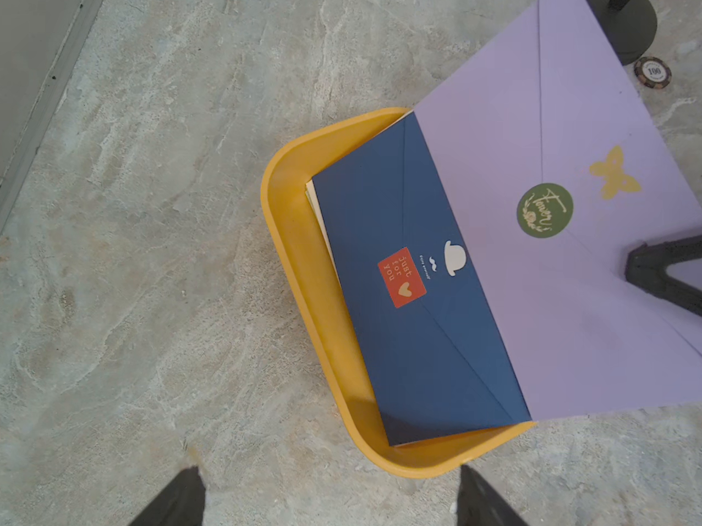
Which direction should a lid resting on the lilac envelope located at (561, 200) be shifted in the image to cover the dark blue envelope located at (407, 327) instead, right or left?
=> Left.
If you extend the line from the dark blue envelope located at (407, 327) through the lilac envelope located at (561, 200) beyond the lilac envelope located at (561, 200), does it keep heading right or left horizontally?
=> Right.
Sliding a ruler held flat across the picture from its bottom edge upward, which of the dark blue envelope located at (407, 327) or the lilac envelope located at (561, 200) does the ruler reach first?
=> The dark blue envelope.
